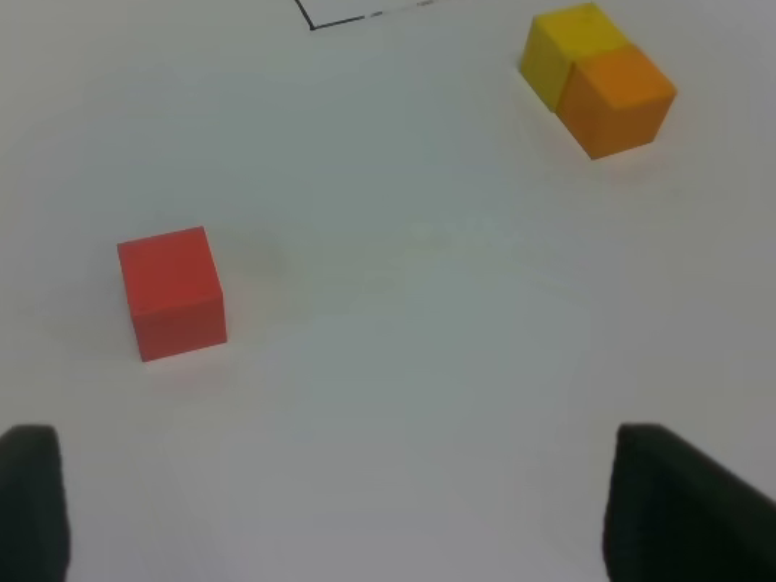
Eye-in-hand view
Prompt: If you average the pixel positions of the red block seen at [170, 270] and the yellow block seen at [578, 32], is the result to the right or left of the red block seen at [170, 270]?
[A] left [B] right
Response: B

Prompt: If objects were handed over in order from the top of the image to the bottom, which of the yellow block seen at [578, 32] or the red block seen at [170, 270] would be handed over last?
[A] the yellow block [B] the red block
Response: B

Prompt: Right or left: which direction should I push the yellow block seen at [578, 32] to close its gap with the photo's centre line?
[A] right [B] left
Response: B

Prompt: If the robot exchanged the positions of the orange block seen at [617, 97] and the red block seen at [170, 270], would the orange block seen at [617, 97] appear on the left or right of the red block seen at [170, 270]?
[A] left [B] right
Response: A

